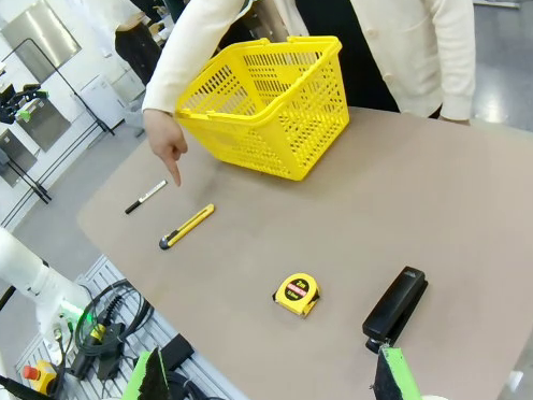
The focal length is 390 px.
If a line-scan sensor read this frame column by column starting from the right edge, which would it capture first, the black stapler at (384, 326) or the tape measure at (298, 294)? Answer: the black stapler
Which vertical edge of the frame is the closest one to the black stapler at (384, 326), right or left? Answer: right
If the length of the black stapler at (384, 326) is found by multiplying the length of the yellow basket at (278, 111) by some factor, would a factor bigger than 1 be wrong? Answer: yes
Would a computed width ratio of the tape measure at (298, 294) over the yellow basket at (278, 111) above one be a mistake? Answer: yes
